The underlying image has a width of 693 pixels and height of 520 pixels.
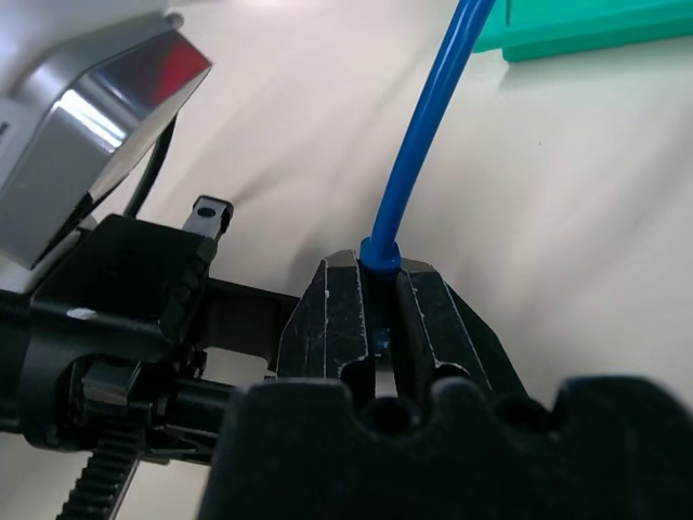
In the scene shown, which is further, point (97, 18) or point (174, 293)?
point (174, 293)

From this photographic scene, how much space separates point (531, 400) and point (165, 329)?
0.218 feet

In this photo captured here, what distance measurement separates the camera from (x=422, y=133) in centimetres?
8.0

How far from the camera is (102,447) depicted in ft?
0.29

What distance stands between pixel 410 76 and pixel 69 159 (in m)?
0.17

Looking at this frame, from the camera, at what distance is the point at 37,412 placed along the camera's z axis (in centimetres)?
8.4

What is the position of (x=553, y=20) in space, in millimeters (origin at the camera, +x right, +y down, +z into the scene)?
(79, -88, 157)

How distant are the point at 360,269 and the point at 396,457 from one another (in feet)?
0.16

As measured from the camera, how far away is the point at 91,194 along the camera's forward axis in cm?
7.4

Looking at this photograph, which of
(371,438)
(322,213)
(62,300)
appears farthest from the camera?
(322,213)

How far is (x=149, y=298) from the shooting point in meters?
0.09

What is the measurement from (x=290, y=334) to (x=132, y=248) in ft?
0.16

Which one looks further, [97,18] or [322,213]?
[322,213]

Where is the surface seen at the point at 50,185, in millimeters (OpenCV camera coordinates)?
(-45, -11, 66)

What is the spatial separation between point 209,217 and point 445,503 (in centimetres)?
11.9

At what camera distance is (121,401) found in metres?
0.08

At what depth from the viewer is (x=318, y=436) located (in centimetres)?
5.3

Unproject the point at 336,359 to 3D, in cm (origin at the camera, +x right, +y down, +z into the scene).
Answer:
(-0.1, 1.5, 6.6)

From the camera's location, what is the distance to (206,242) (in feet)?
0.36

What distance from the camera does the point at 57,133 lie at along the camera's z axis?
0.200 feet

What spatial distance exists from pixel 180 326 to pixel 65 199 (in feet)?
0.11

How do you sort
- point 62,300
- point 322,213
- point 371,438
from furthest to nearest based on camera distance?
point 322,213 → point 62,300 → point 371,438

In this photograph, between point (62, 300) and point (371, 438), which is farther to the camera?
point (62, 300)
